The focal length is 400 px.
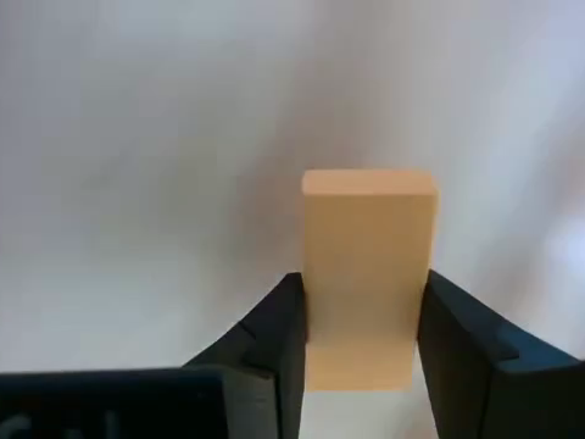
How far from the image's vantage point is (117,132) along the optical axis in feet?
0.37

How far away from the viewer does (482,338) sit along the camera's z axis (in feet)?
0.22

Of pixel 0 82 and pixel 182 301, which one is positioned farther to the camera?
pixel 182 301

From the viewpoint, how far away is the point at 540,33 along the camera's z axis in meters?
0.12

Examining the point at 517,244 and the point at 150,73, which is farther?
the point at 517,244

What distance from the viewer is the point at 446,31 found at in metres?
0.12

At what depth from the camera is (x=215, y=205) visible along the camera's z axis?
0.403 feet

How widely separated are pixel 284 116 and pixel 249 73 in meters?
0.01

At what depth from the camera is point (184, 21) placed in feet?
0.35

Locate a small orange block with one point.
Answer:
(368, 274)

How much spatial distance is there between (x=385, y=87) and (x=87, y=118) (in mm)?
85

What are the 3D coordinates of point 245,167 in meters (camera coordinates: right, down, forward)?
(-0.014, -0.016, 0.120)

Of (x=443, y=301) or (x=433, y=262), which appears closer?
(x=443, y=301)

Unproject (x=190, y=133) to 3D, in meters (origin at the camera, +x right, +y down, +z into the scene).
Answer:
(-0.029, -0.024, 0.115)

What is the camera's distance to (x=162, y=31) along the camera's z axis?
0.11 meters

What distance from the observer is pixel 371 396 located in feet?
0.52

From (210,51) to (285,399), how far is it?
0.293 ft

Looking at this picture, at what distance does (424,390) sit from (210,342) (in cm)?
9.2
